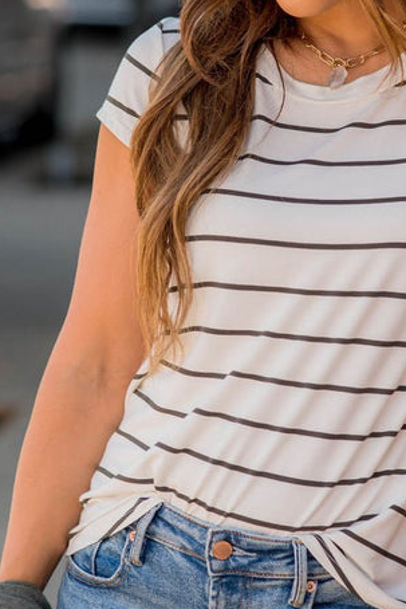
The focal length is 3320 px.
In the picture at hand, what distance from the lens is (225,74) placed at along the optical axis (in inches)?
150

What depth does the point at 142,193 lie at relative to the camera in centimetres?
376

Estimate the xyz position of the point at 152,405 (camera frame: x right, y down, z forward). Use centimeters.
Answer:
(-6, 12, 379)

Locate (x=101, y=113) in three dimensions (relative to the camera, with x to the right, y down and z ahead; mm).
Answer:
(-118, -221, 3851)

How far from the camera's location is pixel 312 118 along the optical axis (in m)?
3.72

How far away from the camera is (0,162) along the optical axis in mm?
24027

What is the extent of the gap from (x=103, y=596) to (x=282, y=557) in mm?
270

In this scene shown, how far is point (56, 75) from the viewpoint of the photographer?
2623 cm

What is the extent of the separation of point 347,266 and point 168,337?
0.91ft

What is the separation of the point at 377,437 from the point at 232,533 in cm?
19

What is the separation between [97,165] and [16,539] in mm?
461

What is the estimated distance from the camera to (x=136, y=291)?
3.81 m

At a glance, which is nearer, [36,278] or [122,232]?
[122,232]

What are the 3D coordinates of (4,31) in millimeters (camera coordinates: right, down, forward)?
(-1305, -1794, 21857)

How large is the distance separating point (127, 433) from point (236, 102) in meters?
0.41

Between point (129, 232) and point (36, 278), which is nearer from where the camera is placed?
point (129, 232)

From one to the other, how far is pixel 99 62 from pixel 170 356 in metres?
33.9

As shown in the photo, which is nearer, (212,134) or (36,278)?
(212,134)

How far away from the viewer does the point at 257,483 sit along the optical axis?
3.56 metres

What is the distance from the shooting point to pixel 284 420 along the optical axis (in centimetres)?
356

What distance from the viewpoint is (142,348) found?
394 centimetres
